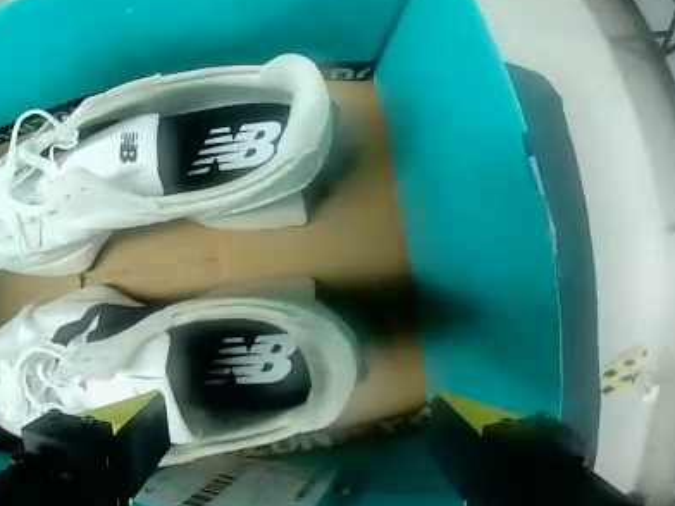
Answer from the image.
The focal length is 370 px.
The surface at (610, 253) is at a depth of 38.4 centimeters.
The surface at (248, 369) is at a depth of 18.2 centimeters.
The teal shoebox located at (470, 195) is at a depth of 17.3 centimeters.
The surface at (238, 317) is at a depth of 18.1 centimeters.
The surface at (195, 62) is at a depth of 21.2 centimeters.
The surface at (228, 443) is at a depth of 15.4 centimeters.
